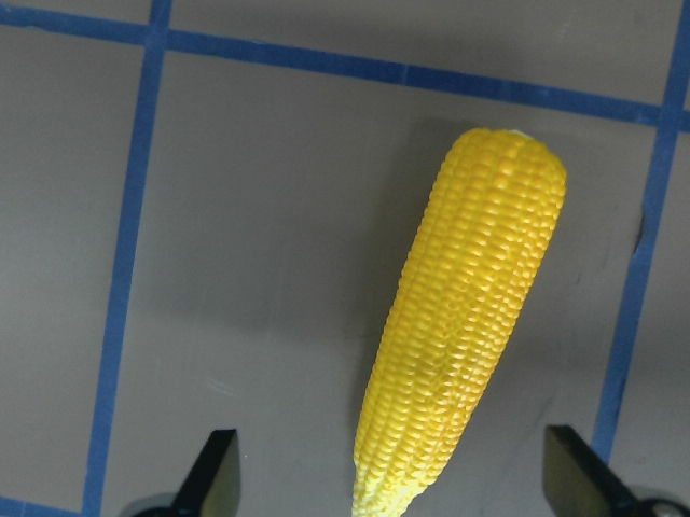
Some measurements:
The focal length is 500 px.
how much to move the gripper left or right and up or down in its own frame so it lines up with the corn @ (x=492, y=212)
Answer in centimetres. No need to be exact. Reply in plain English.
To center the corn @ (x=492, y=212) on the tool axis, the gripper moves 4 centimetres right and 7 centimetres up.
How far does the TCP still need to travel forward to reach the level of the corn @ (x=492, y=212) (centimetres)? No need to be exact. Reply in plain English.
Depth-wise, along the approach, the corn @ (x=492, y=212) lies in front of the fingers by 3 centimetres.
